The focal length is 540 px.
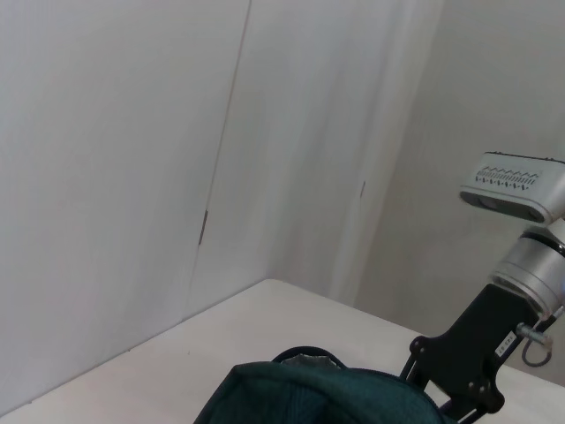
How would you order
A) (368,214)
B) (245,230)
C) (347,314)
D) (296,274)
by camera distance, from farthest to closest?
1. (368,214)
2. (296,274)
3. (347,314)
4. (245,230)

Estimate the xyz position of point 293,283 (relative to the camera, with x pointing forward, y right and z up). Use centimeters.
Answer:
(101.5, 3.2, -13.0)

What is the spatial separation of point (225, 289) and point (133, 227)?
262 mm

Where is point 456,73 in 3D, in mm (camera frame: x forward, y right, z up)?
(1498, 498, 389)

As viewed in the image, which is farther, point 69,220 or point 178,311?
point 178,311

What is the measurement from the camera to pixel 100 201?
0.442 metres

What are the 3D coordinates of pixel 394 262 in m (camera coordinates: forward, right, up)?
(1.621, 0.354, -0.146)

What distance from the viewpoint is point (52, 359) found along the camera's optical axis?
0.454 metres

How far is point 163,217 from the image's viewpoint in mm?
536

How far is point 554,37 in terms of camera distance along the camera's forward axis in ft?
4.617

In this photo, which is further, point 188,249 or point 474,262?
point 474,262

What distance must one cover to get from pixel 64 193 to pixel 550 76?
1.388 metres

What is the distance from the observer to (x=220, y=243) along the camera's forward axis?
0.672 m

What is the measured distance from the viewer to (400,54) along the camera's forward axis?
47.00 inches

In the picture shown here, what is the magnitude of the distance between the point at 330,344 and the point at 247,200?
0.713 feet

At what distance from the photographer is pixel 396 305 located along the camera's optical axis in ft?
5.363

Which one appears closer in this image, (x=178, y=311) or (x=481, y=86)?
(x=178, y=311)

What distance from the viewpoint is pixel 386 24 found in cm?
101.7

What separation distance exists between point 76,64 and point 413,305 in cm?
140.8

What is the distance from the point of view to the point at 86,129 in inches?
15.85

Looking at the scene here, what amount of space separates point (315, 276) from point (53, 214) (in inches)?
31.34

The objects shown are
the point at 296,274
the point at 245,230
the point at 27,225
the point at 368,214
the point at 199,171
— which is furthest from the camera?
the point at 368,214

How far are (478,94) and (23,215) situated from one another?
1368mm
